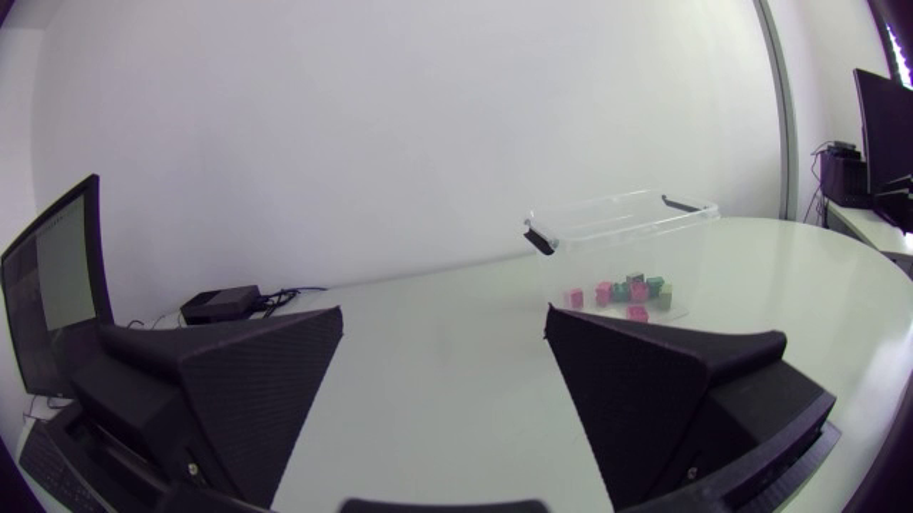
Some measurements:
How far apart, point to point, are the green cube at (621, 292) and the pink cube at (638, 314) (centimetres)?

About 6.2 cm.

